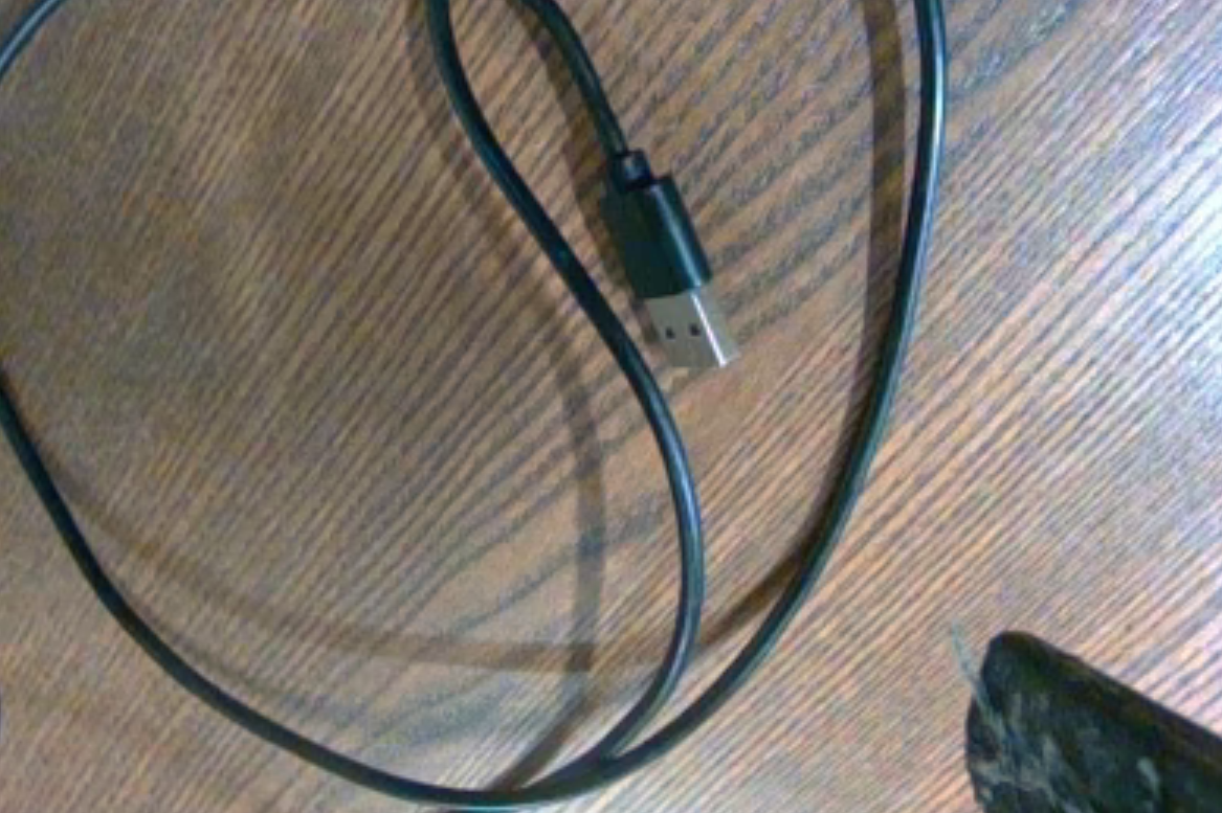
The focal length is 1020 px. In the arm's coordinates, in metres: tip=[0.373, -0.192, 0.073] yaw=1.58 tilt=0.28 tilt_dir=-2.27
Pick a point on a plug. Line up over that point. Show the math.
Plug: pixel (664, 258)
Where the gripper would land: (596, 397)
Gap right in the picture ≈ 0.011 m
Gap up in the picture ≈ 0.025 m
Picture right, in the arm's axes = (cos(yaw), sin(yaw)) = (cos(1.58), sin(1.58)) = (-0.009, 1.000)
Picture up, in the arm's axes = (-sin(yaw), cos(yaw)) = (-1.000, -0.009)
Move = gap right × picture right + gap up × picture up = 0.011 × (-0.009, 1.000) + 0.025 × (-1.000, -0.009) = (-0.025, 0.011) m
Goal = tip + move = (0.373, -0.192) + (-0.025, 0.011) = (0.348, -0.181) m
Distance to move = √((-0.025)² + 0.011²) = 0.027 m
Lined up to begin with (within 0.02 m)? 0.027 ≥ 0.02, so no
